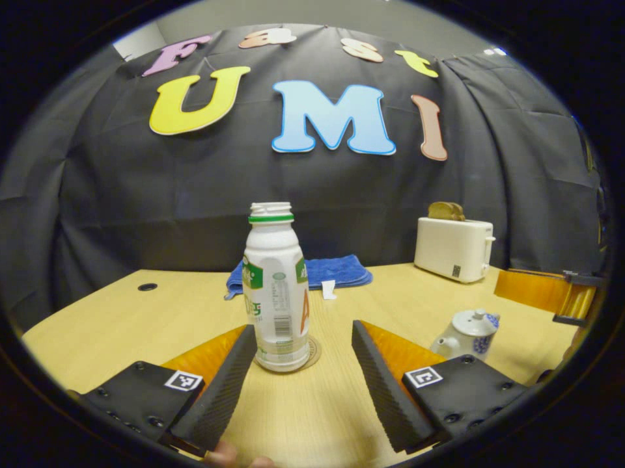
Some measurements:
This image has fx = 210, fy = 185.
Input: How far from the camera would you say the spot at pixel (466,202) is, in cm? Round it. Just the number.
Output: 63
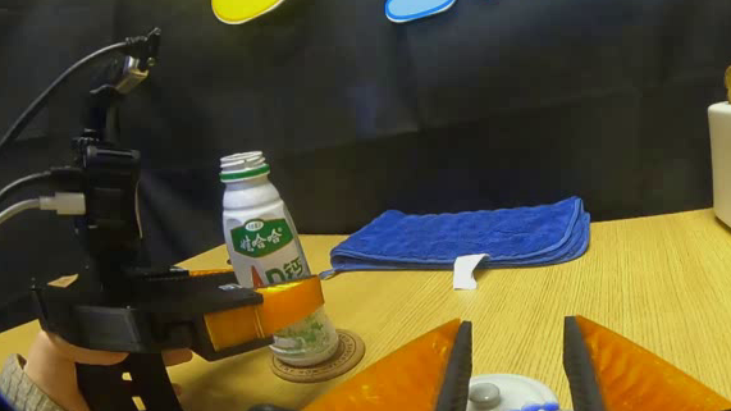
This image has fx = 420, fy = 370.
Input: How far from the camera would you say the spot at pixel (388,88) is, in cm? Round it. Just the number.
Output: 58
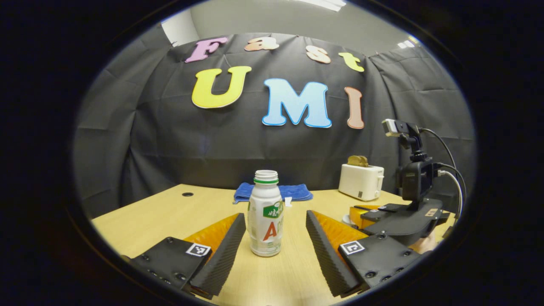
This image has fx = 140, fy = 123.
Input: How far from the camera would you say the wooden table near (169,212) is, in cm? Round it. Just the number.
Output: 34
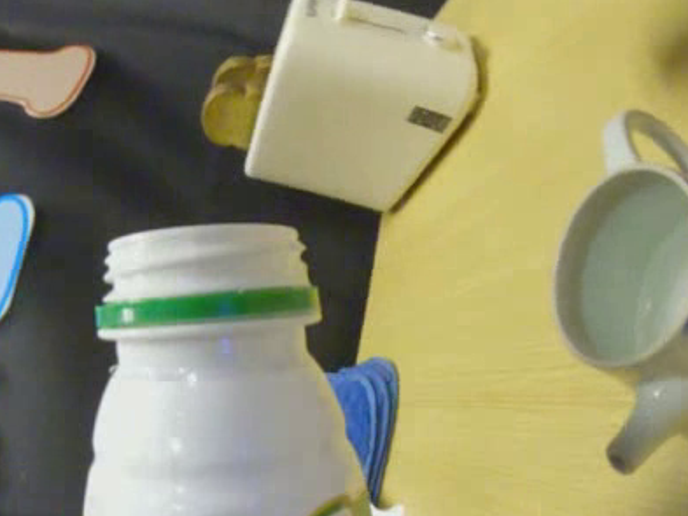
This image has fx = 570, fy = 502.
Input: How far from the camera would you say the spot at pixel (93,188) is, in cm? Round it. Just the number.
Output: 56
